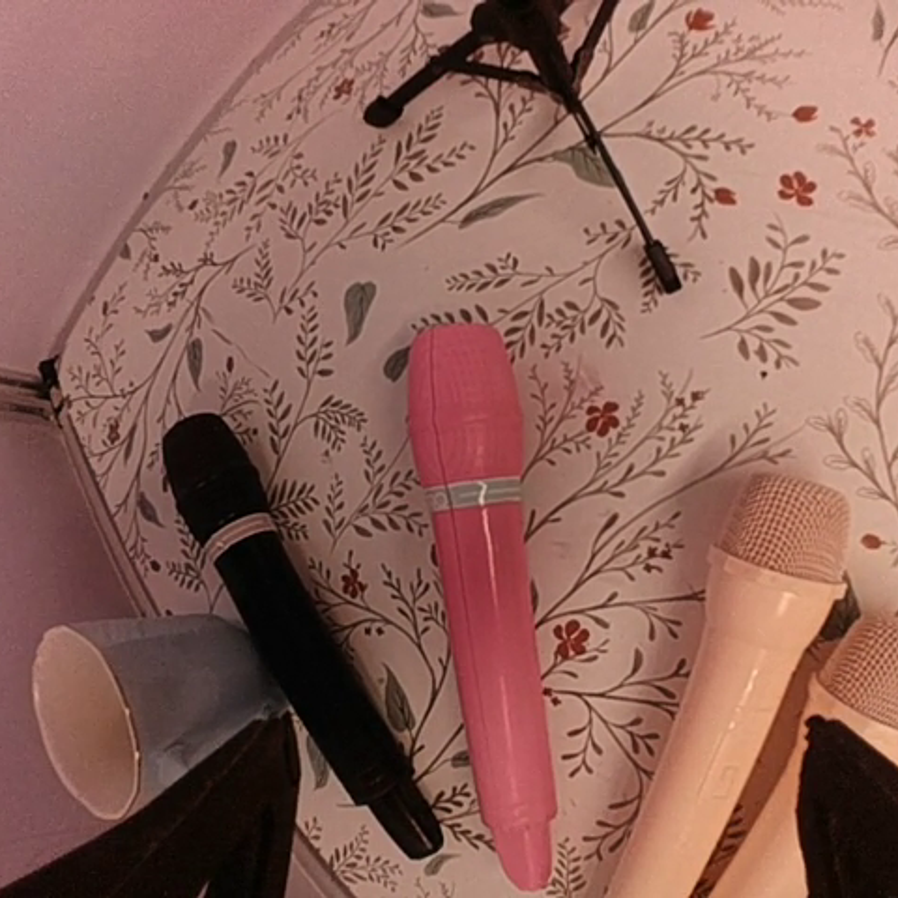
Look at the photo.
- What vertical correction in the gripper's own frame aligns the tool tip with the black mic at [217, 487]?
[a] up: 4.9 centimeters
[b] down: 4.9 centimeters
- b
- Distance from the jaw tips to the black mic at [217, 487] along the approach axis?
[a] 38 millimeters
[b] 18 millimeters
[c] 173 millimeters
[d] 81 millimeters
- c
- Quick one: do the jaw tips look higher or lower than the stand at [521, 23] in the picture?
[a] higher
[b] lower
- b
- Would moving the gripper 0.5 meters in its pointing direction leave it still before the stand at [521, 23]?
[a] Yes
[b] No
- b
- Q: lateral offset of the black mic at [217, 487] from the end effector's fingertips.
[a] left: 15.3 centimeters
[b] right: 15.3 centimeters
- a
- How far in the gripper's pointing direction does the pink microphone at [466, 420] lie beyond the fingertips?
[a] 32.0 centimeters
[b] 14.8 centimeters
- b
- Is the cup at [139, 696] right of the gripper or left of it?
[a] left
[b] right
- a
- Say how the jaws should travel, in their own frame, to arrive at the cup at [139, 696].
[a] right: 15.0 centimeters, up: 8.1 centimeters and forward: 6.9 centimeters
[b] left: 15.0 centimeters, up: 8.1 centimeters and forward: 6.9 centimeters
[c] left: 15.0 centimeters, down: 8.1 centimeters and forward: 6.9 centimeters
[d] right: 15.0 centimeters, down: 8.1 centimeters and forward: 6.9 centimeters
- c
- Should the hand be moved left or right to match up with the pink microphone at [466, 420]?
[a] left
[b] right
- a
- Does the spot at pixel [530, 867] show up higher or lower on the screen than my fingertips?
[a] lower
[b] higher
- a
